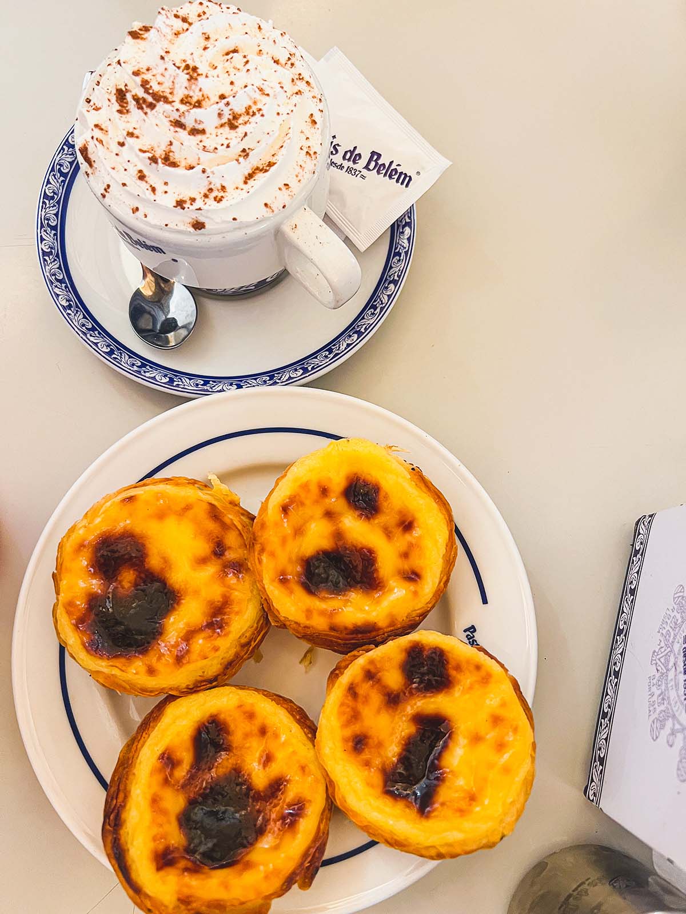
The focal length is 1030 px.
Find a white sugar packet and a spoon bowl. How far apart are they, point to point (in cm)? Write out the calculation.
White sugar packet: at (371, 153), depth ≈ 40.5 cm
Spoon bowl: at (162, 311), depth ≈ 39.3 cm
Gap across the image ≈ 10.2 cm
Depth gap = 40.5 - 39.3 = 1.2 cm
Distance = √(gap across the image² + depth gap²) = √(10.2² + 1.2²) = 10.3 cm
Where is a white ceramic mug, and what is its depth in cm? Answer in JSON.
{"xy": [252, 247], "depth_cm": 34.4}
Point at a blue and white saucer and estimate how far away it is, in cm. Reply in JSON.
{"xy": [222, 324], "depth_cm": 40.1}
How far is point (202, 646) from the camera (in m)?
0.348
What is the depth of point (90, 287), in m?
0.397
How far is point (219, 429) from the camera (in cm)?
38.6
